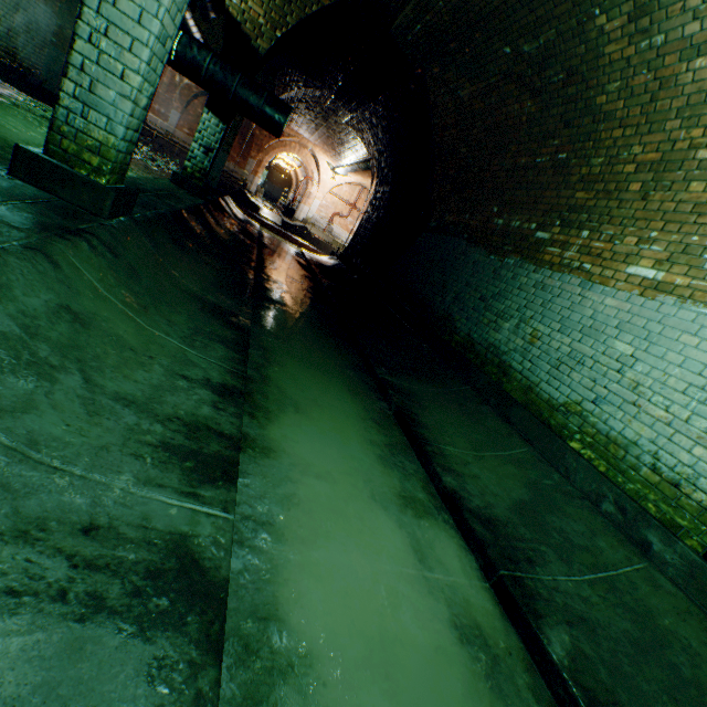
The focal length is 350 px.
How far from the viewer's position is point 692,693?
1.86 m

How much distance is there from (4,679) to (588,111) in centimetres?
629

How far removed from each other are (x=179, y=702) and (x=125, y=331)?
1768 millimetres

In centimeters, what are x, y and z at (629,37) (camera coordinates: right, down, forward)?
(284, -326, 364)

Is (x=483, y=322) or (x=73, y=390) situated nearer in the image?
(x=73, y=390)

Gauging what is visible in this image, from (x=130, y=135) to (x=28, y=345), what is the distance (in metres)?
2.24

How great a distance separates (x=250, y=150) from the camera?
23.8 metres

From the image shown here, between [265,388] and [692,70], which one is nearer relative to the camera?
[265,388]

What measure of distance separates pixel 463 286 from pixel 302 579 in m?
5.45

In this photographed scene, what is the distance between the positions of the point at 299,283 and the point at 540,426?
17.8 feet

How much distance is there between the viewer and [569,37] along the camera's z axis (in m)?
4.19

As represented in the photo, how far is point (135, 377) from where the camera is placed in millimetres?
1823

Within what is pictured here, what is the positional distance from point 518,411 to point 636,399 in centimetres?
113

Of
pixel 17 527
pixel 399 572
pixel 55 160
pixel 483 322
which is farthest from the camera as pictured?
pixel 483 322

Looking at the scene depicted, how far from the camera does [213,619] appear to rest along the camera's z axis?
111 centimetres

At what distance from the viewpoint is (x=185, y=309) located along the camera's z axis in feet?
9.43

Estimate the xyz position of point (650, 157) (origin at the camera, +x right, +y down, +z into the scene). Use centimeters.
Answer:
(311, -206, 371)

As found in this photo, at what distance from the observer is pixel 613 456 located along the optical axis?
3168 mm

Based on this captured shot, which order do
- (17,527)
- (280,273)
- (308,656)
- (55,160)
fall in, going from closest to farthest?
(17,527) < (308,656) < (55,160) < (280,273)

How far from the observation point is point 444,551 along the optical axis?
2.22m

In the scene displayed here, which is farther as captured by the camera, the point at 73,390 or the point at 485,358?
the point at 485,358

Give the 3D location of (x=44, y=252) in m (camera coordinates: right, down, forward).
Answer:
(-1.61, -0.53, 1.85)

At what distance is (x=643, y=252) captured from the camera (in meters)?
3.60
